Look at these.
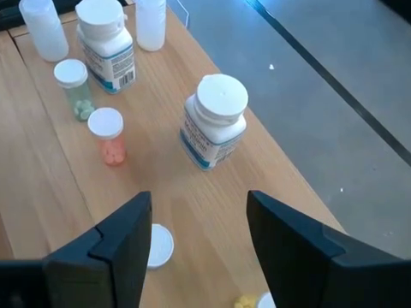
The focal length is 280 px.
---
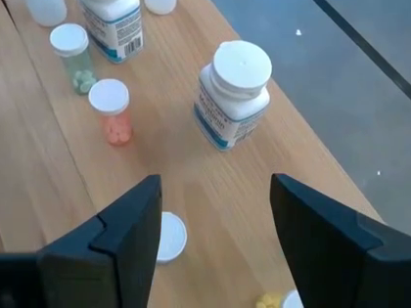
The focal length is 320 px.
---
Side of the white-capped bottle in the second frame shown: left.
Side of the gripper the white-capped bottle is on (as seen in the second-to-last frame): left
